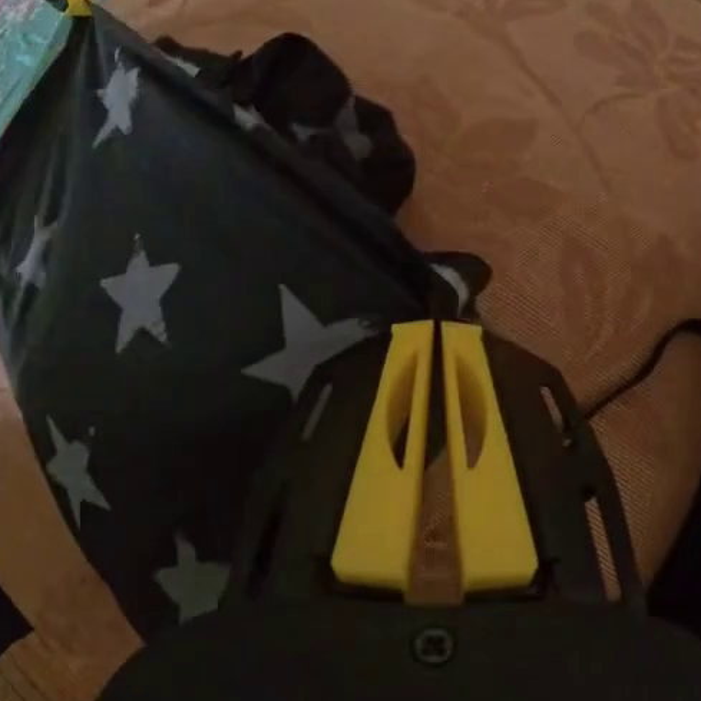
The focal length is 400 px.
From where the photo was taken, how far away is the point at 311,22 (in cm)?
37.1

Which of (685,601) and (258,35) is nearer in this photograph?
(685,601)

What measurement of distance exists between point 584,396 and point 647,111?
295mm

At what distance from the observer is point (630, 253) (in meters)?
0.278

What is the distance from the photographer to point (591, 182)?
291 millimetres

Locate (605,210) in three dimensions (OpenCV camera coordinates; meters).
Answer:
(0.215, -0.122, 0.286)

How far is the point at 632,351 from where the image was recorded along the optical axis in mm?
270

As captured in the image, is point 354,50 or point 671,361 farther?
point 354,50

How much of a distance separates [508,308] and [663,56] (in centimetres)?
35.9

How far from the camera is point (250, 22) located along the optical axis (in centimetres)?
39.3

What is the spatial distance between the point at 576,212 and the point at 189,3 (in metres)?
0.592

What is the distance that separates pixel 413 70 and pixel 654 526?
470 millimetres

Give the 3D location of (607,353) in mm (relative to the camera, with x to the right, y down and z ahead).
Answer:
(202, 4, 276)

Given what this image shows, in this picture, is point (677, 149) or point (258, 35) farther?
point (258, 35)

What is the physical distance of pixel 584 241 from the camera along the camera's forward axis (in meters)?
0.289

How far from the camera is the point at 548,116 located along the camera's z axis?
0.305 metres

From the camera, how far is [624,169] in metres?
0.284

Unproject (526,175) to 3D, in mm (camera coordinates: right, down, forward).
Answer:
(148, -152, 305)

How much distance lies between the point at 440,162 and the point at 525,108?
0.104 meters

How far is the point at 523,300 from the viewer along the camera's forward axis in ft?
0.974

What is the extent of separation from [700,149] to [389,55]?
33.2cm
